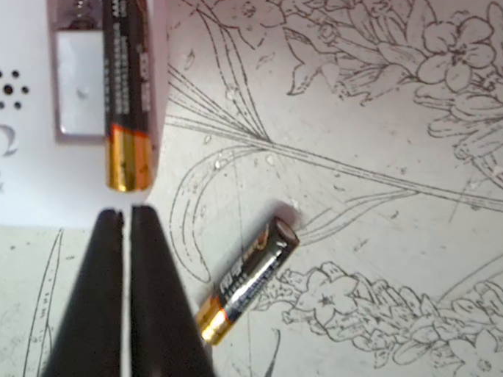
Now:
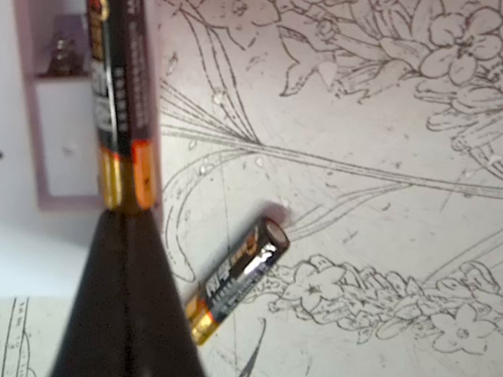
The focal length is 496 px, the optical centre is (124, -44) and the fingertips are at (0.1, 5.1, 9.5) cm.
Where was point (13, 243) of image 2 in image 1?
[32, 175]
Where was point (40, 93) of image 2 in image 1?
[61, 41]
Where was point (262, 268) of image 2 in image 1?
[274, 269]
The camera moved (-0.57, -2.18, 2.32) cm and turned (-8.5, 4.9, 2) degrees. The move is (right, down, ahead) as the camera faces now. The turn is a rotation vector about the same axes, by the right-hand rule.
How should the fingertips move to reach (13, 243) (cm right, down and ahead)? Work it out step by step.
Match in image 1: (32, 175)
Lens distortion: small
Without the rotation = (32, 175) rotated by (8.5, -4.9, -2) degrees = (0, 99)
Disparity in y = 99 - 243 = -144 px
Pixels from centre = 99 - (-44) = 143 px
Depth = (focal length * move down - pixels from centre * move ahead) / disparity = (496 * (-2.18) - 143 * 2.32) / (-144) = (-1081.28 - 331.76) / (-144) = -1413.04 / (-144) = 9.8 cm
Right of the camera ~ -2.2 cm
Down from the camera ~ 5.3 cm
From the fingertips = (right, down, depth) - fingertips = (-2.2, 5.3, 9.8) - (0.1, 5.1, 9.5) = (-2.3, 0.2, 0.3) cm
Between the fingers? maybe
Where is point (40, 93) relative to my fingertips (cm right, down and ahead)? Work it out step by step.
Match in image 1: (61, 41)
Lens distortion: small
Without the rotation = (61, 41) rotated by (8.5, -4.9, -2) degrees = (20, -30)
Disparity in y = -30 - 93 = -123 px
Pixels from centre = -30 - (-44) = 14 px
Depth = (focal length * move down - pixels from centre * move ahead) / disparity = (496 * (-2.18) - 14 * 2.32) / (-123) = (-1081.28 - 32.48) / (-123) = -1113.76 / (-123) = 9.1 cm
Right of the camera ~ -1.5 cm
Down from the camera ~ 2.3 cm
From the fingertips = (right, down, depth) - fingertips = (-1.5, 2.3, 9.1) - (0.1, 5.1, 9.5) = (-1.6, -2.8, -0.4) cm
Between the fingers? no
